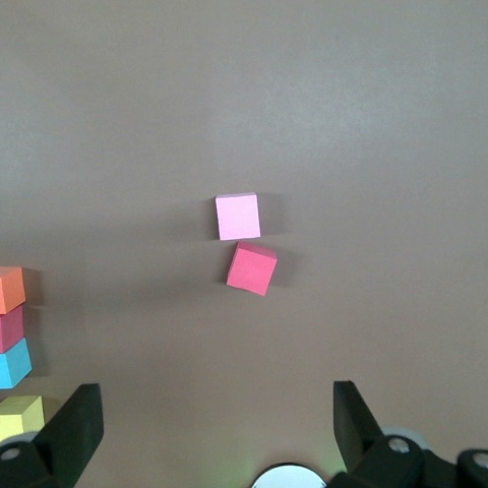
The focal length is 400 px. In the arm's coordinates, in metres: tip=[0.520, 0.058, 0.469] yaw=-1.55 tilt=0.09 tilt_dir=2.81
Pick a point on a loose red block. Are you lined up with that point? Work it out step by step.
Loose red block: at (251, 268)
Spot straight below the gripper: (242, 230)
Gap right in the picture ≈ 0.013 m
Gap up in the picture ≈ -0.059 m
Picture right, in the arm's axes = (cos(yaw), sin(yaw)) = (cos(-1.55), sin(-1.55)) = (0.021, -1.000)
Picture up, in the arm's axes = (-sin(yaw), cos(yaw)) = (1.000, 0.021)
Move = gap right × picture right + gap up × picture up = 0.013 × (0.021, -1.000) + (-0.059) × (1.000, 0.021) = (-0.059, -0.014) m
Target = tip + move = (0.520, 0.058) + (-0.059, -0.014) = (0.461, 0.044) m
Distance to move = √((-0.059)² + (-0.014)²) = 0.061 m
Lined up (within 0.02 m)? 0.061 ≥ 0.02, so no
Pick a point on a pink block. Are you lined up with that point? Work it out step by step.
Pink block: at (239, 216)
Spot straight below the gripper: (242, 230)
Gap right in the picture ≈ -0.005 m
Gap up in the picture ≈ 0.021 m
Picture right, in the arm's axes = (cos(yaw), sin(yaw)) = (cos(-1.55), sin(-1.55)) = (0.021, -1.000)
Picture up, in the arm's axes = (-sin(yaw), cos(yaw)) = (1.000, 0.021)
Move = gap right × picture right + gap up × picture up = -0.005 × (0.021, -1.000) + 0.021 × (1.000, 0.021) = (0.021, 0.005) m
Target = tip + move = (0.520, 0.058) + (0.021, 0.005) = (0.541, 0.063) m
Distance to move = √(0.021² + 0.005²) = 0.022 m
Lined up (within 0.02 m)? 0.022 ≥ 0.02, so no
